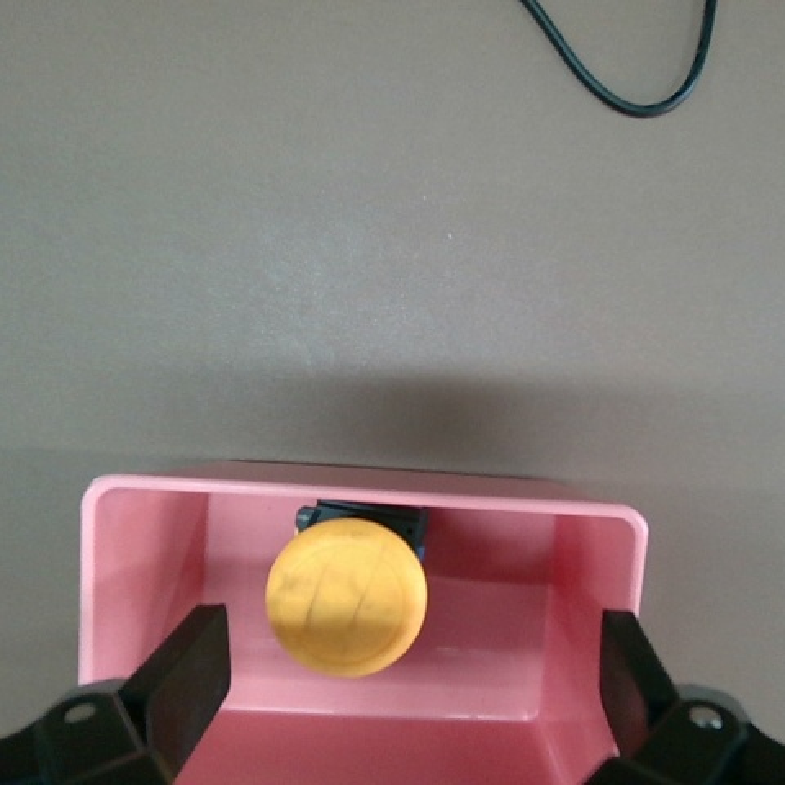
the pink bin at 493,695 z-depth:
9.4 in.
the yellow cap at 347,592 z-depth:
5.9 in.
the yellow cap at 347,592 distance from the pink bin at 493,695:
4.7 in.
